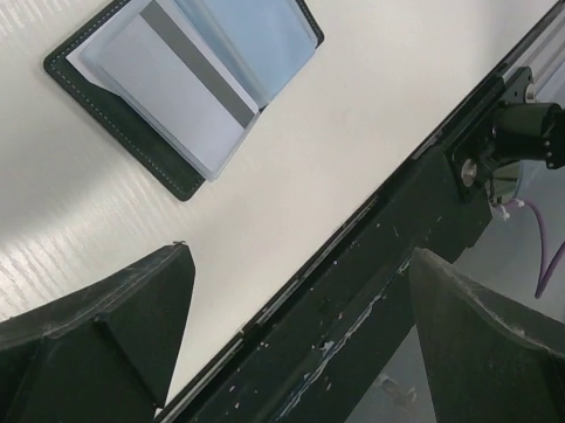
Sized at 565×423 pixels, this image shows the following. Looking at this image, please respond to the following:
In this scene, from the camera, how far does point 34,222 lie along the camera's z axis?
230mm

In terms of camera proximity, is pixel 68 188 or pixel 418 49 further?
pixel 418 49

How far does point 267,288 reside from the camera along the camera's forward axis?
32.8 centimetres

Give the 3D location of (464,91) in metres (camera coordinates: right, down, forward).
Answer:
(0.188, -0.123, 0.456)

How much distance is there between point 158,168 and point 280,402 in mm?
200

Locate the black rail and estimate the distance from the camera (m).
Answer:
(402, 234), 0.416 m

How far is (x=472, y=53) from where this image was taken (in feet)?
1.492

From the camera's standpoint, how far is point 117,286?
106 mm

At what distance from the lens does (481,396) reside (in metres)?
0.083

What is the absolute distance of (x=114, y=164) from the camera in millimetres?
249

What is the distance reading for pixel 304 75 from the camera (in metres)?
0.321

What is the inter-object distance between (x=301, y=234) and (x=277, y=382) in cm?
11.2

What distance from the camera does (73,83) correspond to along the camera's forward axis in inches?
8.97

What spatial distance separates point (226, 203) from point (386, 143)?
16.4 centimetres

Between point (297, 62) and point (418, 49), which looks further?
point (418, 49)

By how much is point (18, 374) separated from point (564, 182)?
75.0cm

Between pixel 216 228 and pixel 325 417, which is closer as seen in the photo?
pixel 216 228

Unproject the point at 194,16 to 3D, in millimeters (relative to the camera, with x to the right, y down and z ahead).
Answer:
(-48, -107, 253)

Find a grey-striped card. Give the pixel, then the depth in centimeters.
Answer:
[174,70], 24.9 centimeters
